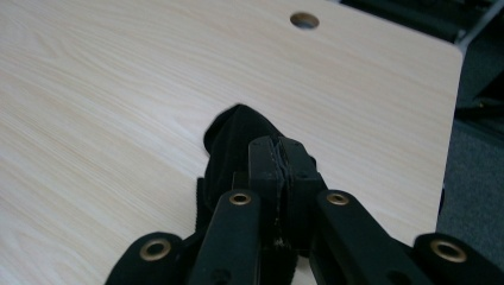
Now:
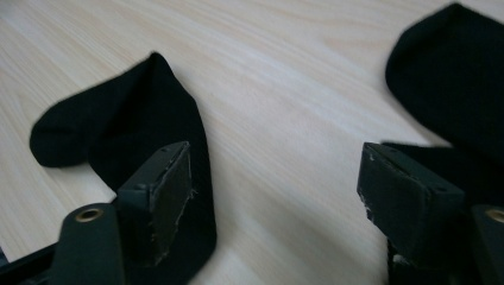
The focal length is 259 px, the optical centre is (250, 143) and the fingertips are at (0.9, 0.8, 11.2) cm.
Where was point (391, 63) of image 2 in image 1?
[207, 134]
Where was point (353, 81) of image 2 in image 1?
[189, 143]
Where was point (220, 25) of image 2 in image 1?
[110, 105]
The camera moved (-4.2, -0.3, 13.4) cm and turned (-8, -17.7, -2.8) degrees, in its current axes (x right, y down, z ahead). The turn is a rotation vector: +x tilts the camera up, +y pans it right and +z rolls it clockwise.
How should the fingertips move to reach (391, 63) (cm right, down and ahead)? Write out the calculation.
Match in image 1: (207, 134)
Lens distortion: small
Without the rotation = (207, 134) rotated by (8, 17.7, 2.8) degrees = (289, 97)
Parallax in x = 289 - 391 = -102 px
Pixels from centre = 289 - 250 = 39 px
Depth = (focal length · move right - pixels from centre · move ahead) / parallax = (259 · (-4.2) - 39 · 13.4) / (-102) = (-1087.8 - 522.6) / (-102) = -1610.4 / (-102) = 15.8 cm
Right of the camera = (x - centre x) · depth / focal length = (391 - 250) · 15.8 / 259 = 8.6 cm
Down from the camera = (y - centre y) · depth / focal length = (63 - 143) · 15.8 / 259 = -4.9 cm
Offset = (right, down, depth) - fingertips = (8.6, -4.9, 15.8) - (0.9, 0.8, 11.2) = (7.7, -5.7, 4.6) cm
Between the fingers? no
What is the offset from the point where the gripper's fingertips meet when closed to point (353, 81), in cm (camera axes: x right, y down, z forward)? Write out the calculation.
Match in image 1: (189, 143)
Lens distortion: small
Without the rotation = (189, 143) rotated by (8, 17.7, 2.8) degrees = (271, 106)
Parallax in x = 271 - 353 = -82 px
Pixels from centre = 271 - 250 = 21 px
Depth = (focal length · move right - pixels from centre · move ahead) / parallax = (259 · (-4.2) - 21 · 13.4) / (-82) = (-1087.8 - 281.4) / (-82) = -1369.2 / (-82) = 16.7 cm
Right of the camera = (x - centre x) · depth / focal length = (353 - 250) · 16.7 / 259 = 6.6 cm
Down from the camera = (y - centre y) · depth / focal length = (81 - 143) · 16.7 / 259 = -4.0 cm
Offset = (right, down, depth) - fingertips = (6.6, -4.0, 16.7) - (0.9, 0.8, 11.2) = (5.7, -4.8, 5.5) cm
Between the fingers? no
